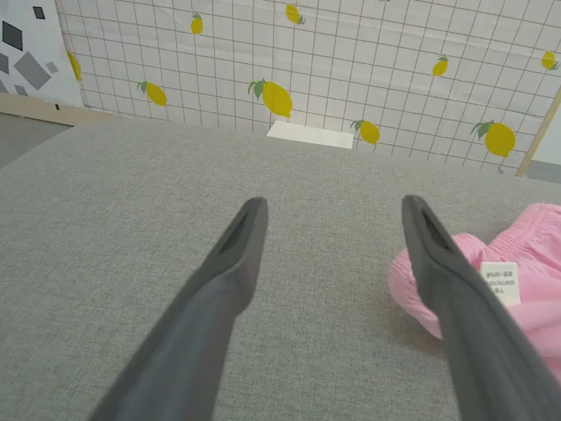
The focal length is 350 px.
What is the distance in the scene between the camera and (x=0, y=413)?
18.0cm

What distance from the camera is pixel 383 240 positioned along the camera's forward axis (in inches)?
10.55

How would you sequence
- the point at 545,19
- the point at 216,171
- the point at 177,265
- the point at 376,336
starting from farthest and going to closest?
the point at 545,19 > the point at 216,171 > the point at 177,265 > the point at 376,336

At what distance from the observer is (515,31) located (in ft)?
2.139

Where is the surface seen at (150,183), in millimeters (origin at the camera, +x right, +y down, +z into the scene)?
(-117, -26, 322)

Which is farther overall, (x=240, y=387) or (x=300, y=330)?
(x=300, y=330)

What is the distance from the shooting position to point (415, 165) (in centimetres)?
38.0

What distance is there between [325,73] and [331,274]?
0.689 meters

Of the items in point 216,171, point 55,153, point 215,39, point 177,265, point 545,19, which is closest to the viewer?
point 177,265

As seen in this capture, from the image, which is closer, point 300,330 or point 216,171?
point 300,330

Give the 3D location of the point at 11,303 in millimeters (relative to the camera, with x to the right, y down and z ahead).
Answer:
(-163, 56, 227)

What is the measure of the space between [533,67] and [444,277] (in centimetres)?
87.2

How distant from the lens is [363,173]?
0.353 metres

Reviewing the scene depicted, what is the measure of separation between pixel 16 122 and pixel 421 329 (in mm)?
1332

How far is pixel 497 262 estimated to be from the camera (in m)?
0.205

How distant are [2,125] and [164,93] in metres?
0.558

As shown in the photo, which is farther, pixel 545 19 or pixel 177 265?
pixel 545 19

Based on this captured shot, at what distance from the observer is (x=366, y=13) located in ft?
2.322

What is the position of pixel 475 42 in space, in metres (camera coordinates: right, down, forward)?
(0.430, -0.373, 0.685)

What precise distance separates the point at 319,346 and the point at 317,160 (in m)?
0.217

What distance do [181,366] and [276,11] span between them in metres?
0.839

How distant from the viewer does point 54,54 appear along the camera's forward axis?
3.122ft

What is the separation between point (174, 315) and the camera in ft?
0.236
